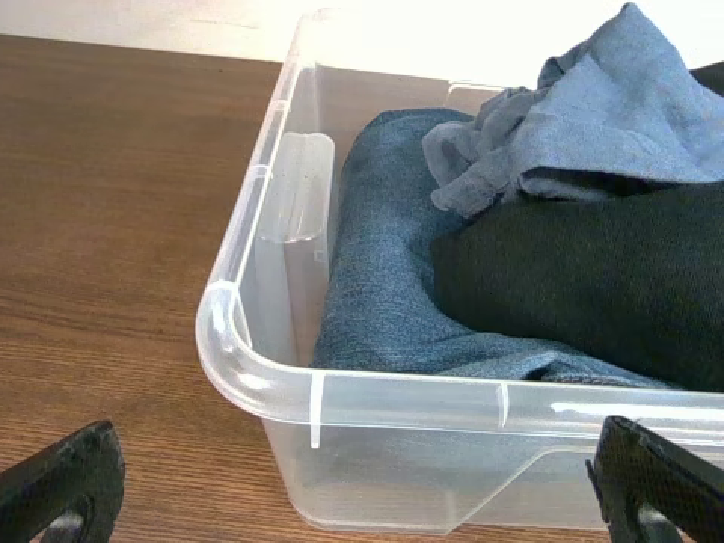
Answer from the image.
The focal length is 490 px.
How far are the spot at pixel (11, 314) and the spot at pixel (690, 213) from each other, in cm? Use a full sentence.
The straight-line distance between the spot at pixel (11, 314) and the spot at pixel (690, 213) is 34.0cm.
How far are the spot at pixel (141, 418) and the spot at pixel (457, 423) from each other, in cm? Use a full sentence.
The straight-line distance between the spot at pixel (141, 418) and the spot at pixel (457, 423) is 18.7cm.
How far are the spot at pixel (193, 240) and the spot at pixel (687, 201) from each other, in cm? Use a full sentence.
The straight-line distance between the spot at pixel (193, 240) and the spot at pixel (687, 201) is 28.9cm.
